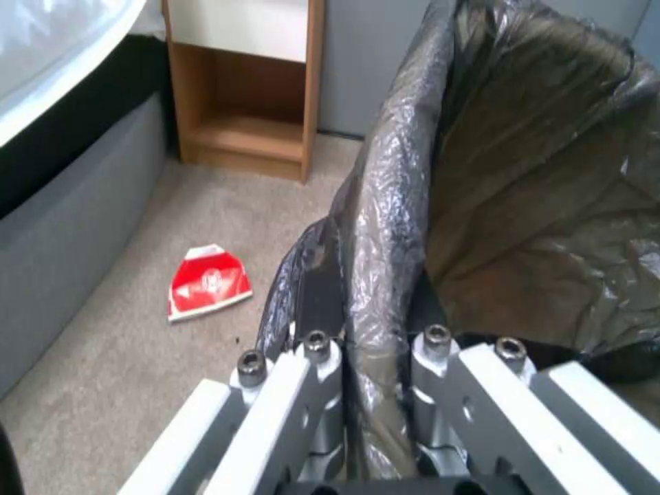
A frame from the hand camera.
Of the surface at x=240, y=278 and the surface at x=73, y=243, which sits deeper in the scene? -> surface at x=240, y=278
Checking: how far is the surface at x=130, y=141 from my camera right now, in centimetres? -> 72.5
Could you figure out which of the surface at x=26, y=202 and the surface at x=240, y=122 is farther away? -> surface at x=240, y=122
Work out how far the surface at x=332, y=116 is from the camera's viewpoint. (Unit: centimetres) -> 128.2
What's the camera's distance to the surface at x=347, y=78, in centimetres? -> 120.5
